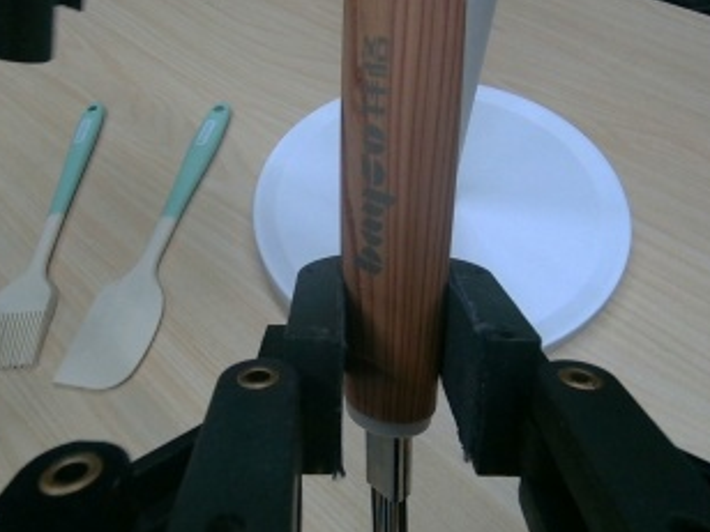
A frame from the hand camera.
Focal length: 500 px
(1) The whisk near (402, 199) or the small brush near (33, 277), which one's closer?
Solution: the whisk
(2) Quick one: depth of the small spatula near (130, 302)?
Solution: 0.265 m
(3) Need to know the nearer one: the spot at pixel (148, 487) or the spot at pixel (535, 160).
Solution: the spot at pixel (148, 487)
